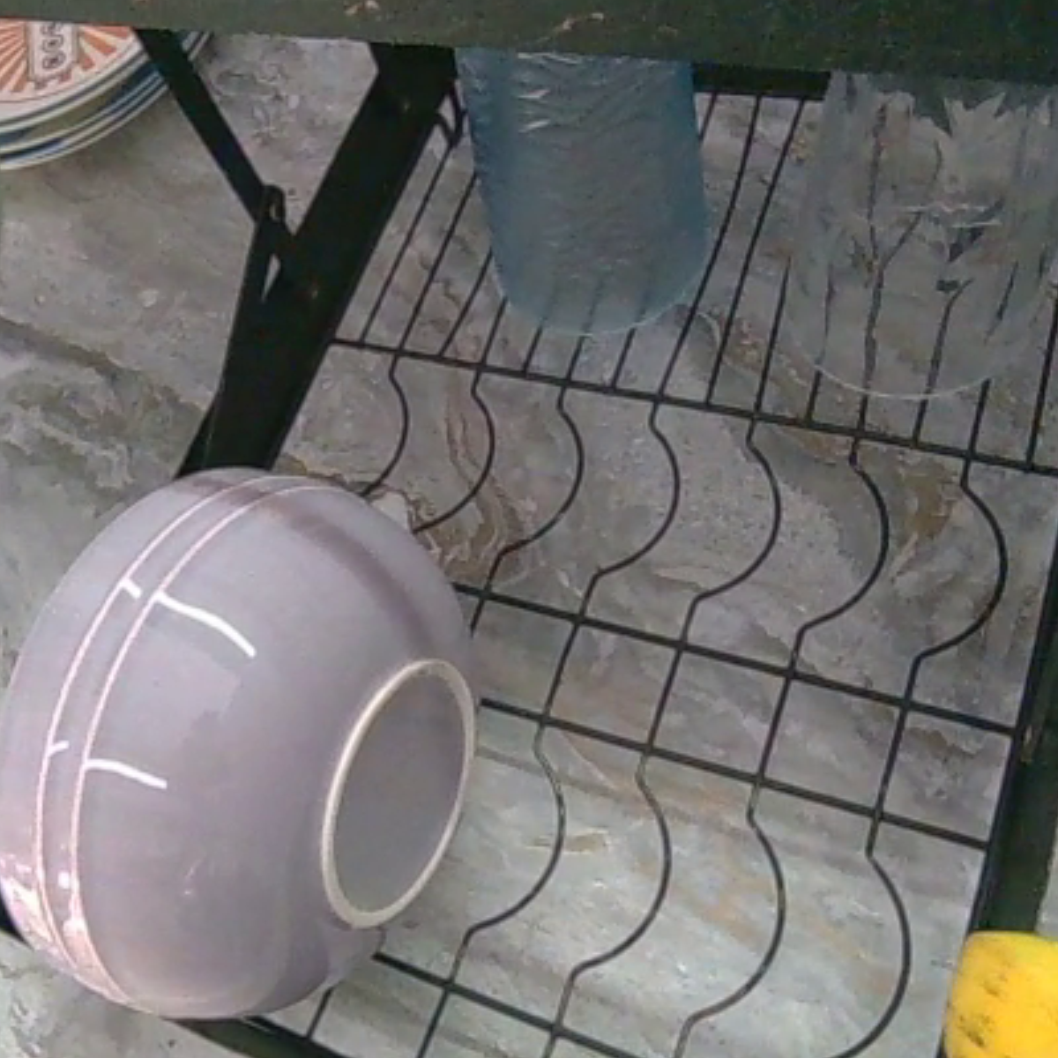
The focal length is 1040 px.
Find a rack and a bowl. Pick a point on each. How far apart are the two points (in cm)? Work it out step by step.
Rack: at (778, 609), depth ≈ 36.3 cm
Bowl: at (239, 733), depth ≈ 22.9 cm
Gap across the image ≈ 16.7 cm
Depth gap = 36.3 − 22.9 = 13.4 cm
Distance = √(gap across the image² + depth gap²) = √(16.7² + 13.4²) = 21.4 cm
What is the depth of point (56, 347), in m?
0.499
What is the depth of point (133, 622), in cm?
23.0
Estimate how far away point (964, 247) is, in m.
0.300
